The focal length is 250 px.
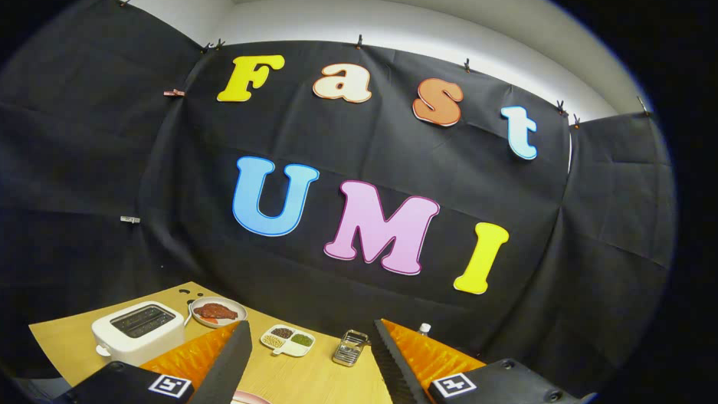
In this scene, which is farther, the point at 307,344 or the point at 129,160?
the point at 129,160

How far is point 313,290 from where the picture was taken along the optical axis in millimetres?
825

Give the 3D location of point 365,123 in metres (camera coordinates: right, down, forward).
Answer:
(0.033, -0.328, 0.881)

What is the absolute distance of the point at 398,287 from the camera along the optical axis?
0.818 m

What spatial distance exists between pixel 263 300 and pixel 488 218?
904mm

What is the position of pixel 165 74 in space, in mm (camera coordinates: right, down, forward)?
(-885, -763, 792)

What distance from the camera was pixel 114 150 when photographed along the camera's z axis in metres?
0.631

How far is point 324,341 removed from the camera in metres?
0.695

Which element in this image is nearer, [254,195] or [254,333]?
[254,333]

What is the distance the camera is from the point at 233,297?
83.5cm

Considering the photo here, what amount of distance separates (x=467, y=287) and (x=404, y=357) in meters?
0.858

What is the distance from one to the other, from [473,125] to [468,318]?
2.742 ft

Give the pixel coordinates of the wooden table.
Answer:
[318,399]

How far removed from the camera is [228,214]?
0.864 metres

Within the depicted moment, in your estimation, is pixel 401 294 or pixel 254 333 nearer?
pixel 254 333

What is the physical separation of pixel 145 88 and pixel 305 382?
56.02 inches

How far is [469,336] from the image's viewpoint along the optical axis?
2.605 ft

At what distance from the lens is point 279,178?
86.9cm
